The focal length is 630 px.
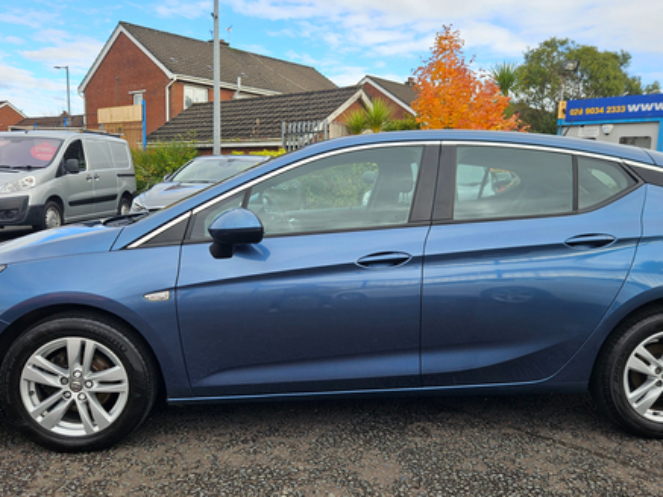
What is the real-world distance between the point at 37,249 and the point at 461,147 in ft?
7.05

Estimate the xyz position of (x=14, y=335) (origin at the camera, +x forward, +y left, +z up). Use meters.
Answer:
(2.99, 1.49, -0.41)

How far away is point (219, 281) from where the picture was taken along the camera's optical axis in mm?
2910

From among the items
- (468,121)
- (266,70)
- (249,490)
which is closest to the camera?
(249,490)

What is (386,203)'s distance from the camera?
3.08 meters

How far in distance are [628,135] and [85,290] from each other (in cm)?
1889

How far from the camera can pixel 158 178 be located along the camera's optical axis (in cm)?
1775

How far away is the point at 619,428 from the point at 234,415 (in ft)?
6.63

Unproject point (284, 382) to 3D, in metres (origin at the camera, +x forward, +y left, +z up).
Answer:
(2.98, 0.22, -0.64)

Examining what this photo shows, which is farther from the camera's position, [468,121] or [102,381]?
[468,121]

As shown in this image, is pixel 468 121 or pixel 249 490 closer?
pixel 249 490

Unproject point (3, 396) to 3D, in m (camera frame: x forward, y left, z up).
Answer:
(2.95, 1.52, -0.69)

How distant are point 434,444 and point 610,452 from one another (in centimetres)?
84

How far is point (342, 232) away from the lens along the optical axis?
2990mm

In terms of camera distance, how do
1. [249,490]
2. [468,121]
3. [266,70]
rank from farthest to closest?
[266,70] > [468,121] > [249,490]

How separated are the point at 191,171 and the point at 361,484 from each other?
8794 millimetres

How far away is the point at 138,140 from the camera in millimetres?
23958

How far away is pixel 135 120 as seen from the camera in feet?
80.0

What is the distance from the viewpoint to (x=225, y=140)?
2495cm

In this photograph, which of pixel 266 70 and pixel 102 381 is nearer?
pixel 102 381

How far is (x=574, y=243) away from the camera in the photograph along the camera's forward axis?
301 centimetres

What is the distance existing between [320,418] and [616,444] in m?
1.51

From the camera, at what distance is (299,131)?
1804cm
